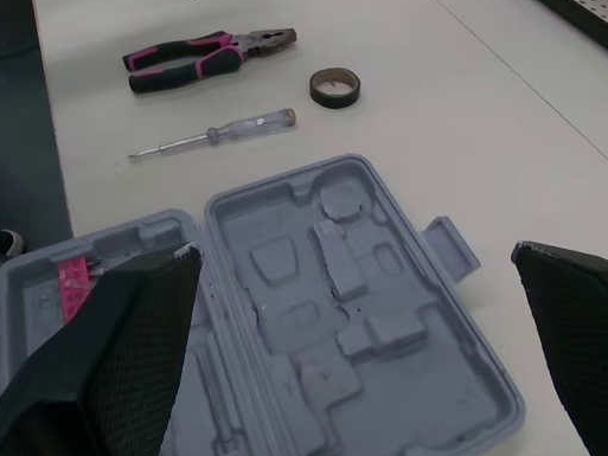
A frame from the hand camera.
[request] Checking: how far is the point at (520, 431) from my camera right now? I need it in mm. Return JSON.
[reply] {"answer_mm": 242}
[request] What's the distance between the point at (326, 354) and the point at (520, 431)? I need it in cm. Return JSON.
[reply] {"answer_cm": 11.1}
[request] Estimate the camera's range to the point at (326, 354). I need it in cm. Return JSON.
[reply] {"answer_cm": 26.1}
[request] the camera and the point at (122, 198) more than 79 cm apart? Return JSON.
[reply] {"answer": false}
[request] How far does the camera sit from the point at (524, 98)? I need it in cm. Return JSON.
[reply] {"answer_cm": 39.1}
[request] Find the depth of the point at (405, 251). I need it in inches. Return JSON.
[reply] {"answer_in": 11.5}
